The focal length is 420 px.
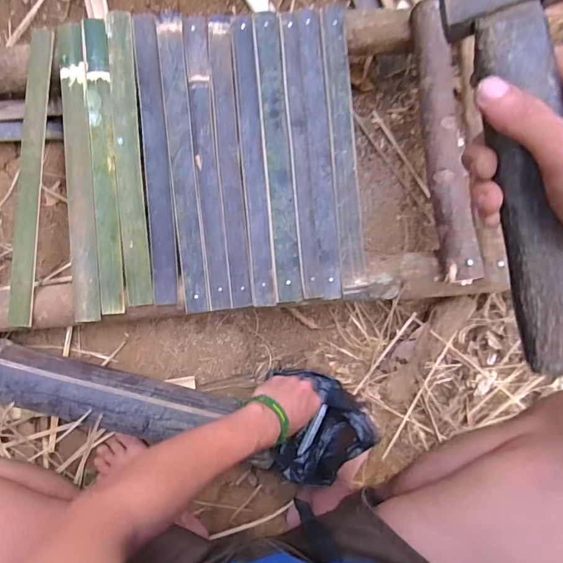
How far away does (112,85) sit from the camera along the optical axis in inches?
22.30

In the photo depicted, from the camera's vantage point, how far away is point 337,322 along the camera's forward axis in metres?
0.705

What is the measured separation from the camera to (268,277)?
1.926 ft

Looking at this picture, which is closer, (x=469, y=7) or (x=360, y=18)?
(x=469, y=7)

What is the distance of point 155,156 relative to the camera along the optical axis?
0.572m

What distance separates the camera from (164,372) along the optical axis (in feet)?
2.148

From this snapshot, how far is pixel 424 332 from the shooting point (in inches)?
27.80

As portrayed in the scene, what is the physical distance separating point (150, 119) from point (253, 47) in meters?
0.177

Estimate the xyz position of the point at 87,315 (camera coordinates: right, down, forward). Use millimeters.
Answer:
(-271, 48, 542)

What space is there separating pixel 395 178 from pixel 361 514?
0.519 meters

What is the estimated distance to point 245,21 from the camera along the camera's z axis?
605 millimetres

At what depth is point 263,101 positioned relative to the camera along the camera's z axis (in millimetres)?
599

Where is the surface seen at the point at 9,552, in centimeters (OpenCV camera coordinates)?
(-22.4, 22.4, 29.9)

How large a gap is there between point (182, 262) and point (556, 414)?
16.97 inches

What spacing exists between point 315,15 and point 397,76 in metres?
0.193

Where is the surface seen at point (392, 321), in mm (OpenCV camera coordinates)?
(175, 69, 727)

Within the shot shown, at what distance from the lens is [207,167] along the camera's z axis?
584 mm

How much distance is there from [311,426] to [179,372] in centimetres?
23.0

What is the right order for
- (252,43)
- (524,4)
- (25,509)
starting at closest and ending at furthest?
1. (524,4)
2. (25,509)
3. (252,43)

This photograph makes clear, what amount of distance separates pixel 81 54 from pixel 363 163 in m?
0.465

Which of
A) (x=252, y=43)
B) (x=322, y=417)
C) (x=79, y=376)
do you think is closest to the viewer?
(x=79, y=376)

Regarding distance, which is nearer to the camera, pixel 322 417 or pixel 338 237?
pixel 338 237

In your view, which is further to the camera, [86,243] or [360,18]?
[360,18]
